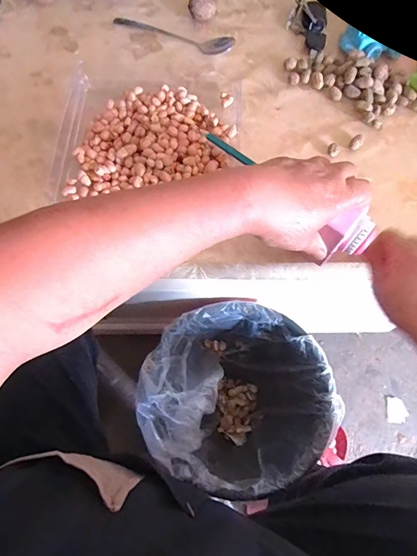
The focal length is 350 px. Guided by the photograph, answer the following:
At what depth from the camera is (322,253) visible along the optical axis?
32.3 cm

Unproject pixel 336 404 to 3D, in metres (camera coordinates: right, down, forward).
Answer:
(0.173, 0.171, 0.466)

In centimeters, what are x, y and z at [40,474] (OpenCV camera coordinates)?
(-9.7, 11.3, 20.0)

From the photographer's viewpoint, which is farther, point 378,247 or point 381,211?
point 381,211

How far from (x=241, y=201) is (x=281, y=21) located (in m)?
0.42

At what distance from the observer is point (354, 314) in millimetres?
761

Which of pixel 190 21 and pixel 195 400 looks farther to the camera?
pixel 190 21

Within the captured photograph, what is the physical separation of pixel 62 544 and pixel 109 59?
20.70 inches

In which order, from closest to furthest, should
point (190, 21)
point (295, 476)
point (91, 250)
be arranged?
point (91, 250)
point (295, 476)
point (190, 21)

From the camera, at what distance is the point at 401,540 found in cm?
30.2

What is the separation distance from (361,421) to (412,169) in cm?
53.9

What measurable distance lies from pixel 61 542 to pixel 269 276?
271mm

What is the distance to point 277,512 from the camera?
38.3 centimetres

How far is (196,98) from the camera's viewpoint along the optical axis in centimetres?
42.5

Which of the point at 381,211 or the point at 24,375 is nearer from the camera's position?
the point at 24,375

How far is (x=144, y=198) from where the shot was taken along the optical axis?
229 millimetres

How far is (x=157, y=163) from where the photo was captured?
37.7cm

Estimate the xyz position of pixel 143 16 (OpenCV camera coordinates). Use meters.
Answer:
(-0.095, -0.379, 0.500)

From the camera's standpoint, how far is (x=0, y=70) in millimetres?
443

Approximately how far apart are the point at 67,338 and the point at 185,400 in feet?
0.79

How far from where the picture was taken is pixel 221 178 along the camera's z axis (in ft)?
0.81

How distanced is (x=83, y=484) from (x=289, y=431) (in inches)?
14.55

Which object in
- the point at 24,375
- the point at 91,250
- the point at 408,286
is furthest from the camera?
the point at 24,375
